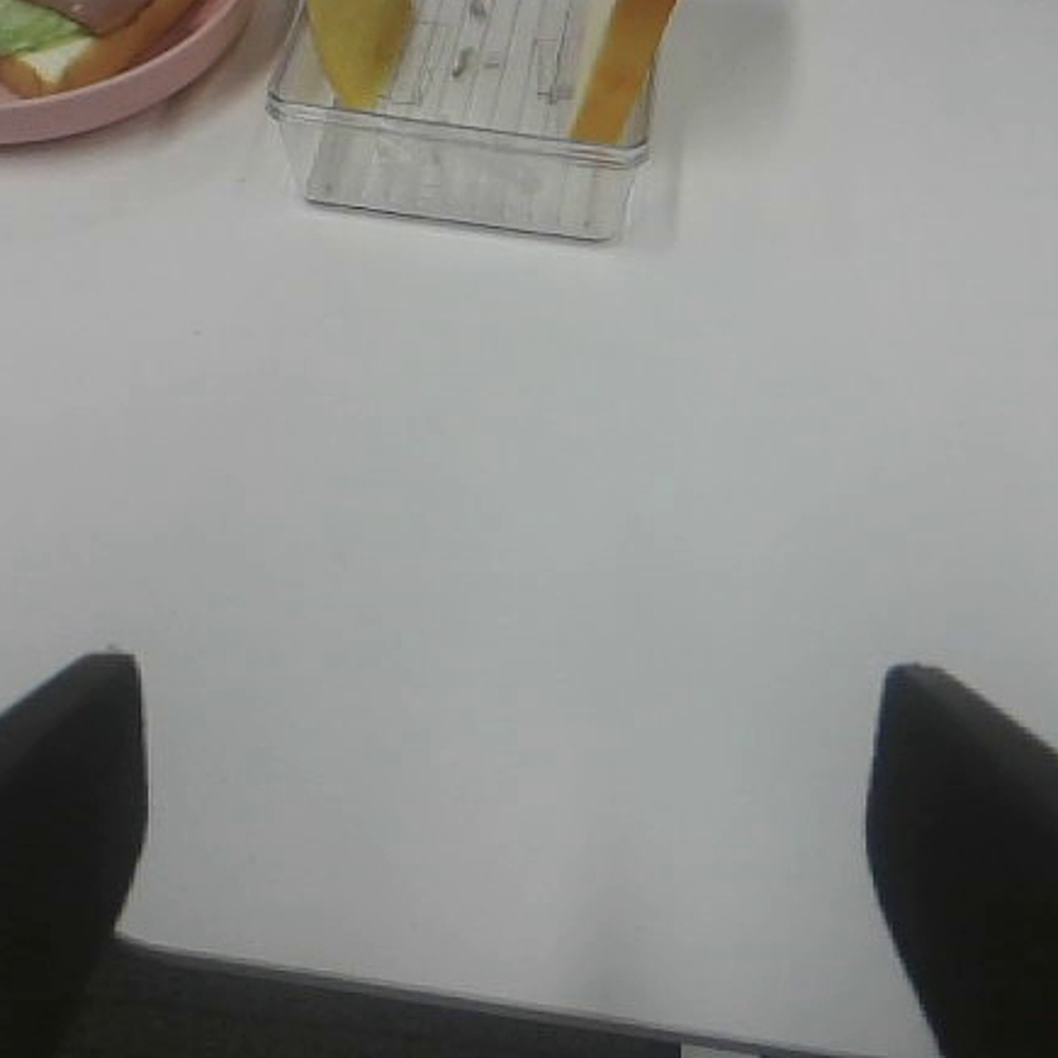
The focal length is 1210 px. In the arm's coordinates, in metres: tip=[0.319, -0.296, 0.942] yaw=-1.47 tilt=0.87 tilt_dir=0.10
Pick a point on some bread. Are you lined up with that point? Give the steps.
Bread: pixel (643, 3)
Where the gripper would land if it went straight down: (499, 966)
Error right in the image ≈ 0.048 m
Error up in the image ≈ 0.296 m
Image right, in the arm's axes = (cos(yaw), sin(yaw)) = (cos(-1.47), sin(-1.47)) = (0.101, -0.995)
Image up, in the arm's axes = (-sin(yaw), cos(yaw)) = (0.995, 0.101)
Move = error right × image right + error up × image up = 0.048 × (0.101, -0.995) + 0.296 × (0.995, 0.101) = (0.299, -0.018) m
Target = tip + move = (0.319, -0.296) + (0.299, -0.018) = (0.618, -0.314) m
Length of the move = √(0.299² + (-0.018)²) = 0.300 m
Lined up (within 0.02 m)? 0.300 ≥ 0.02, so no
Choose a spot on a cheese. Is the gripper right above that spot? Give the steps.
Cheese: pixel (351, 3)
Where the gripper would land if it went straight down: (499, 966)
Error right in the image ≈ -0.057 m
Error up in the image ≈ 0.341 m
Image right, in the arm's axes = (cos(yaw), sin(yaw)) = (cos(-1.47), sin(-1.47)) = (0.101, -0.995)
Image up, in the arm's axes = (-sin(yaw), cos(yaw)) = (0.995, 0.101)
Move = error right × image right + error up × image up = -0.057 × (0.101, -0.995) + 0.341 × (0.995, 0.101) = (0.334, 0.091) m
Target = tip + move = (0.319, -0.296) + (0.334, 0.091) = (0.653, -0.205) m
Length of the move = √(0.334² + 0.091²) = 0.346 m
Lined up (within 0.02 m)? 0.346 ≥ 0.02, so no
